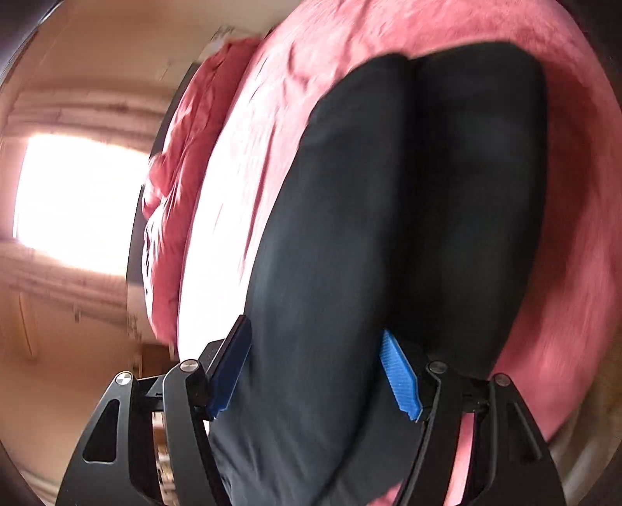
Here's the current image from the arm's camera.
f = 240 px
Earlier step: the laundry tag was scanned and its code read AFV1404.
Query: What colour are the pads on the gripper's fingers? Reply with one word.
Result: Blue
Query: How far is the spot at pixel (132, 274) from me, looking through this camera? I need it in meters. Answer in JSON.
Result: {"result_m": 1.513}
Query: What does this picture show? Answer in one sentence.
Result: A gripper with two fingers is held over a folded black garment lying on a pink-covered bed, with a bright window in the background.
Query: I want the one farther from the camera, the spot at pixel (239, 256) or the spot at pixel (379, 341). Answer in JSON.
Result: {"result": "spot at pixel (239, 256)"}
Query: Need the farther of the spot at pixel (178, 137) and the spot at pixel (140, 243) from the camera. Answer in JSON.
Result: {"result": "spot at pixel (140, 243)"}
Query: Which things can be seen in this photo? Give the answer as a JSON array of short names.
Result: ["folded garment", "bed", "bedding", "window", "curtains", "gripper fingers"]
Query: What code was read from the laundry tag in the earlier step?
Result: The laundry tag's code was AFV1404.
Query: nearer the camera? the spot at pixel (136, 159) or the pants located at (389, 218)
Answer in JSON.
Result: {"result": "pants located at (389, 218)"}
